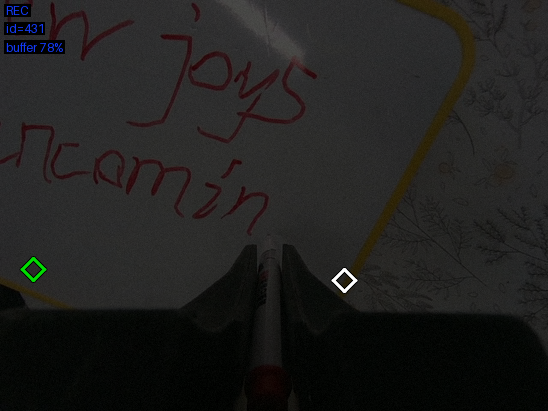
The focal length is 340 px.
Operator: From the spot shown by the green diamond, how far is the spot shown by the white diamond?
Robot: Approx. 222 millimeters
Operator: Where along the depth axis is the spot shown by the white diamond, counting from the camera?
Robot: Approx. 207 millimeters
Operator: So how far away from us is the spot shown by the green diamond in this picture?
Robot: Approx. 243 millimeters
